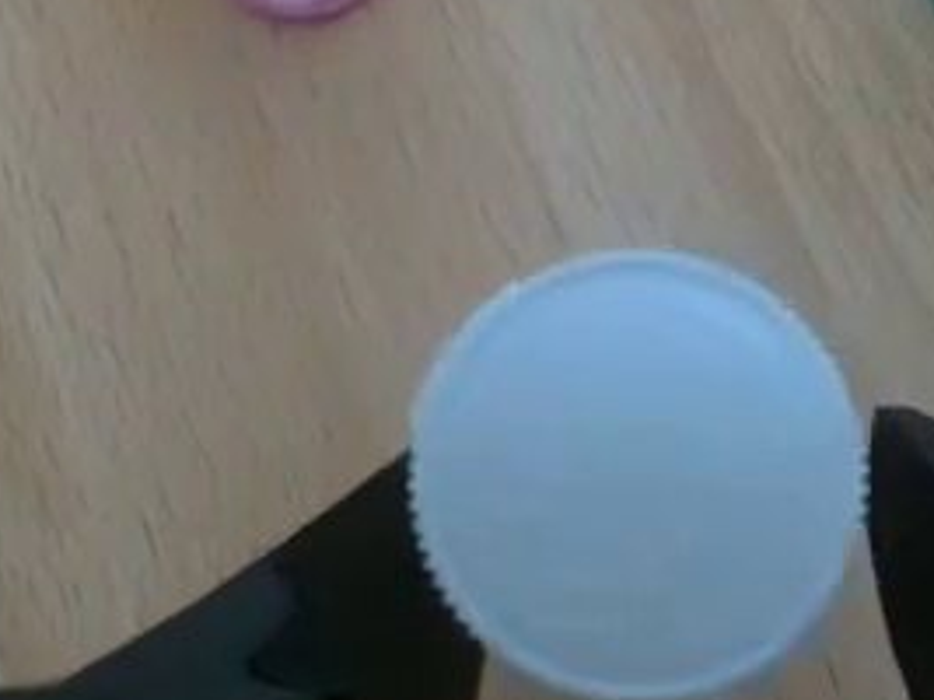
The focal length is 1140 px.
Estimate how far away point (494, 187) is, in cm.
13.2
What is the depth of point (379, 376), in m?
0.13
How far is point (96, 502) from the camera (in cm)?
12.1
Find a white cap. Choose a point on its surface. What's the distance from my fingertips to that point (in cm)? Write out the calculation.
Where the fingertips would meet: at (689, 461), depth ~ 10.9 cm
White cap: at (638, 442), depth ~ 6.5 cm
Forward = object depth - fingertip depth = 6.5 - 10.9 = -4.4 cm
Right of the fingertips ~ -0.7 cm
Down from the fingertips ~ -0.9 cm
Straight-line distance = sqrt(forward**2 + right**2 + down**2) = sqrt((-4.4)**2 + (-0.7)**2 + (-0.9)**2) = 4.5 cm
